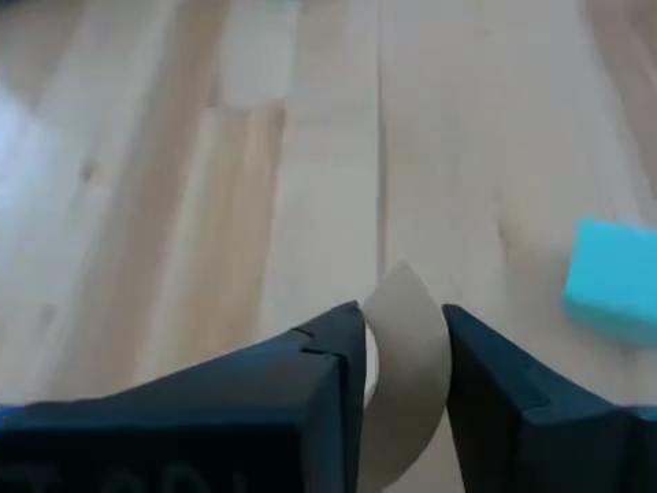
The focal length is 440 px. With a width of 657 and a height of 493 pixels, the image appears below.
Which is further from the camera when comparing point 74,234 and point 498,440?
point 74,234

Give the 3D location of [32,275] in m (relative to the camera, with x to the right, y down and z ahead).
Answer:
(-0.131, 0.013, 0.204)

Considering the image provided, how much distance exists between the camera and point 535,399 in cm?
6.1

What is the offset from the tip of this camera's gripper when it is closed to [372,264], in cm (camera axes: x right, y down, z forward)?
(-0.1, -1.4, 5.2)

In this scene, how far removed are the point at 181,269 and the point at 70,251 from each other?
60mm

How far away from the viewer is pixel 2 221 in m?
0.227

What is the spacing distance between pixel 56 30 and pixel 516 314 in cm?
33.2

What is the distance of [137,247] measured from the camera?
195 mm

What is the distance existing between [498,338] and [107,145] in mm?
219

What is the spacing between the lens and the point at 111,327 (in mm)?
179

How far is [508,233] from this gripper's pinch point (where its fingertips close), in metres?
0.067

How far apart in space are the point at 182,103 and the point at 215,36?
5.0cm

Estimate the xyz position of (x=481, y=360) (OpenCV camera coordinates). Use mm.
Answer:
(26, 19, 74)

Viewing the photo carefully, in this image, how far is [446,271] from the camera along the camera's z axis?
0.494 feet

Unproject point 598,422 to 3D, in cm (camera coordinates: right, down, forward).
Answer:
(2.7, 1.8, 4.3)

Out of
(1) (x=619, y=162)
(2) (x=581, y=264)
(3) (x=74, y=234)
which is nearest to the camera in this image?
(2) (x=581, y=264)

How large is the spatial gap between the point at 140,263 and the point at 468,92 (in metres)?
0.156

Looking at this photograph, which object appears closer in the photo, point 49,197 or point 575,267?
point 575,267

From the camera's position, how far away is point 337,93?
0.205 meters

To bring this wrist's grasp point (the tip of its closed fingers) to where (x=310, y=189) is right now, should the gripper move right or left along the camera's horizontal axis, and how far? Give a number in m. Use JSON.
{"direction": "left", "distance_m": 0.025}

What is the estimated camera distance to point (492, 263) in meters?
0.148

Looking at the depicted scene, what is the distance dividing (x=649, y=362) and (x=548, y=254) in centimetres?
4.3

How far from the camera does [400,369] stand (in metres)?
0.089

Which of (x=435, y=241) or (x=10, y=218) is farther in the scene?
(x=10, y=218)

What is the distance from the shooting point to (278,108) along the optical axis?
8.32 inches

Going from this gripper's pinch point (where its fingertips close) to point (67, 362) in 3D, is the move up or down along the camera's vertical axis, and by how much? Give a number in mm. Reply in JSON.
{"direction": "down", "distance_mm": 25}

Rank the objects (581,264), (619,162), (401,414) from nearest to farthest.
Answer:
(401,414) → (581,264) → (619,162)
